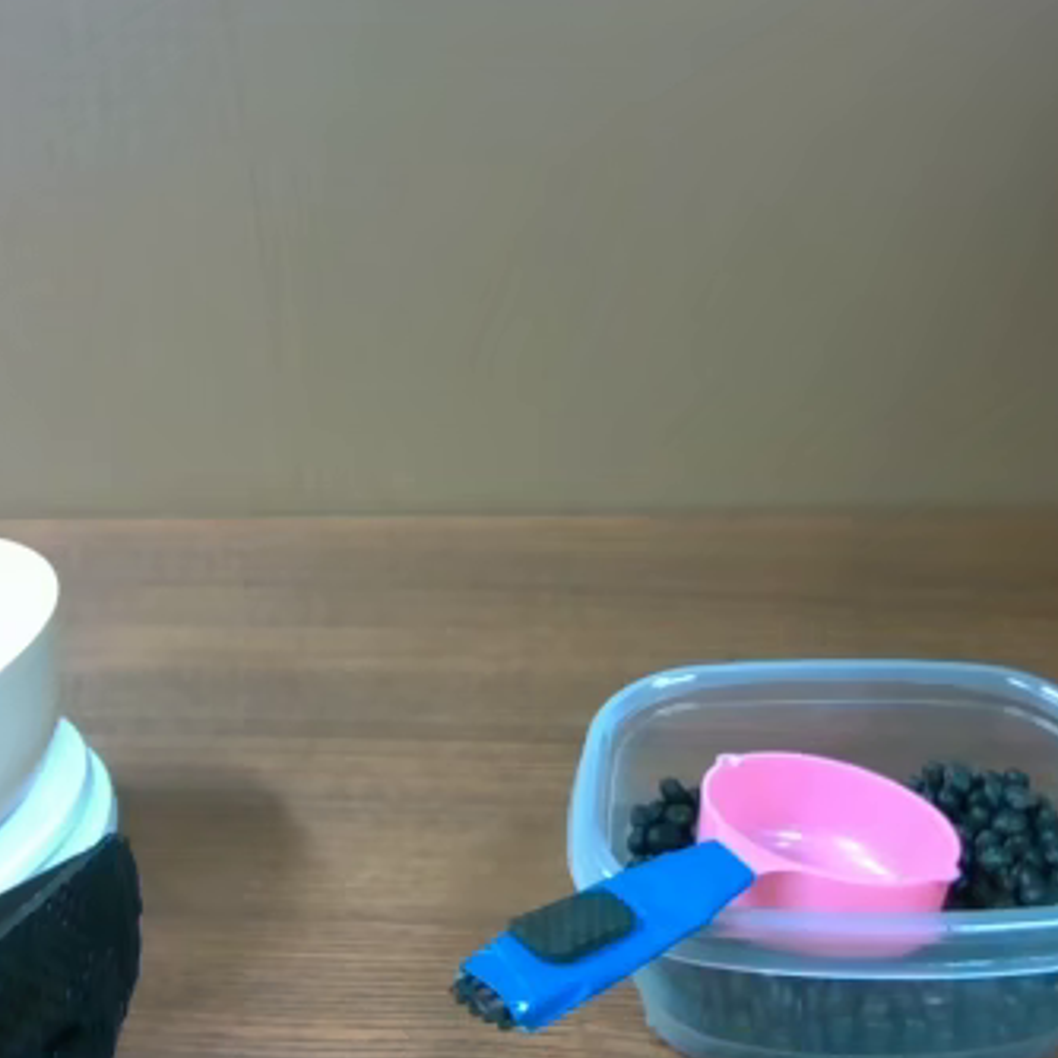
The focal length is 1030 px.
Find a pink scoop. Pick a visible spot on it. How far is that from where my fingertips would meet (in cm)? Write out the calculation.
Where the fingertips would meet: pixel (636, 907), depth ≈ 9.5 cm
Pink scoop: pixel (844, 844), depth ≈ 32.1 cm
Forward = object depth - fingertip depth = 32.1 - 9.5 = 22.6 cm
Right of the fingertips ≈ 6.5 cm
Down from the fingertips ≈ 6.3 cm
Straight-line distance = √(forward² + right² + down²) = √(22.6² + 6.5² + 6.3²) = 24.3 cm
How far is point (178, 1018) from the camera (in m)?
0.31
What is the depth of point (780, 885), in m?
0.27
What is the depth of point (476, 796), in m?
0.40
